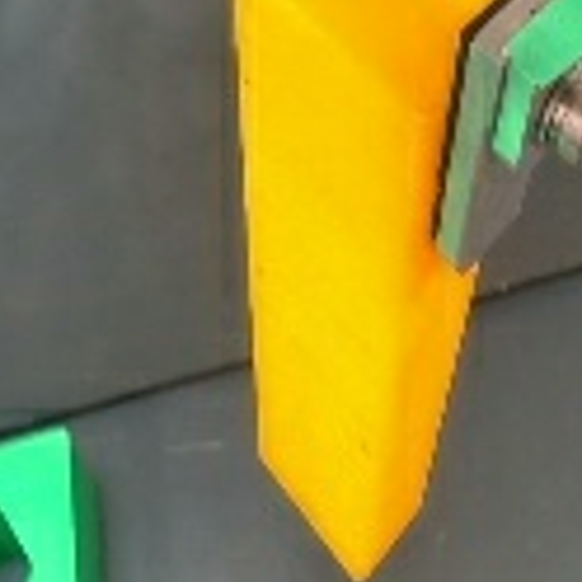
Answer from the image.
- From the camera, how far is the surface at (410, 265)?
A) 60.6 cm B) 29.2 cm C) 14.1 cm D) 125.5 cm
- C
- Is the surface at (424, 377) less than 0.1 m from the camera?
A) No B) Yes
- A
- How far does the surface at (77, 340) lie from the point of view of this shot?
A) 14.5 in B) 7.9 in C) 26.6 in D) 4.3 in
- A
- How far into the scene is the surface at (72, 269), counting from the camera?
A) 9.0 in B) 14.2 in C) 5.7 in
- B
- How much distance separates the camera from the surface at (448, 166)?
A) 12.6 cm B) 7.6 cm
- A
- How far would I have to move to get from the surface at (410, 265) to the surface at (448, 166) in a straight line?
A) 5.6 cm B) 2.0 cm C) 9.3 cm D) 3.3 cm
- B
